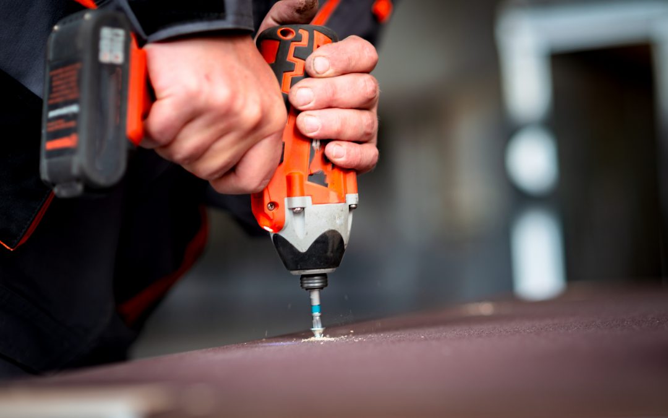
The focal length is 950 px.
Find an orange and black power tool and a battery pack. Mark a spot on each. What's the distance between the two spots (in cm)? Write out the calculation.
Orange and black power tool: pixel (123, 105), depth ≈ 54.0 cm
Battery pack: pixel (86, 103), depth ≈ 52.4 cm
Gap across the image ≈ 1.7 cm
Depth gap = 54.0 − 52.4 = 1.6 cm
Distance = √(gap across the image² + depth gap²) = √(1.7² + 1.6²) = 2.3 cm
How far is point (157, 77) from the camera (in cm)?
55.3
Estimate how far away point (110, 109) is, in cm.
53.5
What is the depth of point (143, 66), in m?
0.55
